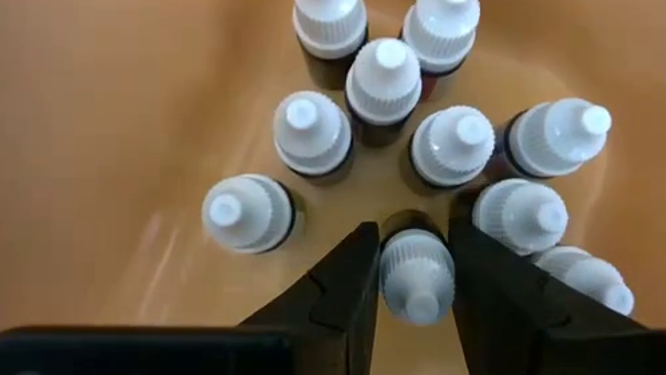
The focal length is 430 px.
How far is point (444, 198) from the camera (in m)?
0.130
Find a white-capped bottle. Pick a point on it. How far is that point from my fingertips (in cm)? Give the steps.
Where the fingertips would meet: at (417, 241), depth ≈ 11.0 cm
White-capped bottle: at (413, 280), depth ≈ 8.8 cm
Ahead = object depth − fingertip depth = 8.8 − 11.0 = -2.2 cm
Right of the fingertips ≈ -0.3 cm
Down from the fingertips ≈ 0.4 cm
Straight-line distance = √(ahead² + right² + down²) = √((-2.2)² + (-0.3)² + 0.4²) = 2.3 cm
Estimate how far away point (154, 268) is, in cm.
12.5
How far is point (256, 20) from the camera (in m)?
0.123
